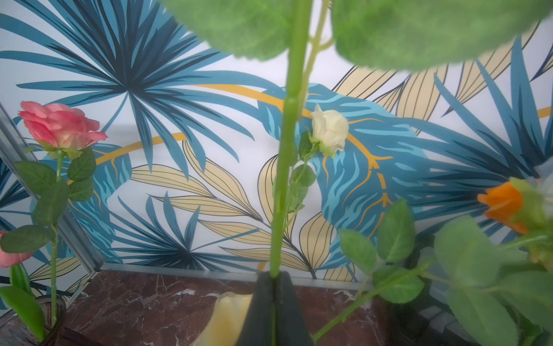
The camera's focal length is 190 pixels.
the spot at (x=183, y=281) distance to camera	535mm.
the spot at (x=278, y=249) / the spot at (x=447, y=318) distance	363mm.
the spot at (x=143, y=74) z distance from camera	349mm.
measured depth of the spot at (x=447, y=318)	287mm.
the spot at (x=86, y=15) distance to camera	313mm.
deeper of the spot at (x=278, y=249) and the spot at (x=93, y=63)	The spot at (x=93, y=63).
depth reading for the spot at (x=347, y=73)	322mm.
